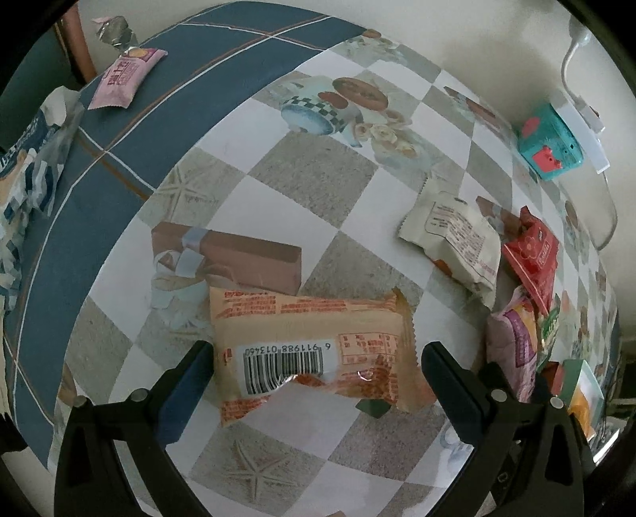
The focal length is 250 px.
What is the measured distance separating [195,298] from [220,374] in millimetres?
45

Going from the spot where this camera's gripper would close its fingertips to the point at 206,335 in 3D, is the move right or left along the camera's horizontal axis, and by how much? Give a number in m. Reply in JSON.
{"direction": "left", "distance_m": 0.058}

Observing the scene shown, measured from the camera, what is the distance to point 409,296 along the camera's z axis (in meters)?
0.140

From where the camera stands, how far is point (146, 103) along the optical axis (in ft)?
0.445

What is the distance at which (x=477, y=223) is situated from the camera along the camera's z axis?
0.462 ft

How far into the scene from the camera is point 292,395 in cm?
11.8

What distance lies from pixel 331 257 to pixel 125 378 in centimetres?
14.4

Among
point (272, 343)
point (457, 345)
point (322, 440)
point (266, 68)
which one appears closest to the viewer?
point (272, 343)

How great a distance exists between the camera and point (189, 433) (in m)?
0.102

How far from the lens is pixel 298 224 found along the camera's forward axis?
13.6 centimetres

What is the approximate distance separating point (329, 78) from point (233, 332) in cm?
21.7

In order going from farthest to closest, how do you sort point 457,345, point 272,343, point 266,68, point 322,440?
point 266,68 → point 457,345 → point 322,440 → point 272,343

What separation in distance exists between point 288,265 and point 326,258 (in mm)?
21

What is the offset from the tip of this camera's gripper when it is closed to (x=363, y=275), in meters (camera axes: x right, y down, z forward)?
(0.027, -0.034, 0.007)

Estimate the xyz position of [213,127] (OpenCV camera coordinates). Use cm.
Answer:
(-7.3, -10.3, 14.0)

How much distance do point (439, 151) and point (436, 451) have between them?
0.235 meters

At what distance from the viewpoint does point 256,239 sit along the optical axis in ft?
0.429

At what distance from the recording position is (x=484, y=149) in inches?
7.47

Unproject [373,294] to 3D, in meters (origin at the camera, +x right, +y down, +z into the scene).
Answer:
(0.032, 0.012, 0.136)

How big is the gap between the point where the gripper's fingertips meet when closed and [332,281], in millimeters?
32

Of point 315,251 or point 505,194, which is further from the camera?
point 505,194

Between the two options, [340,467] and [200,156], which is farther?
[200,156]

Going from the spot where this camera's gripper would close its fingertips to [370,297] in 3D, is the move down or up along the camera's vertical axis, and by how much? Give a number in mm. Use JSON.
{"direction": "up", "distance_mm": 21}

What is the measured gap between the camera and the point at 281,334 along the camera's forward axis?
0.314 feet

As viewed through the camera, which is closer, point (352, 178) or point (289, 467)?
point (289, 467)

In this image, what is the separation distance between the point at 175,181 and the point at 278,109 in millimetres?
91

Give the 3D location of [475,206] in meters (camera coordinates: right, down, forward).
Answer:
(0.131, -0.055, 0.166)
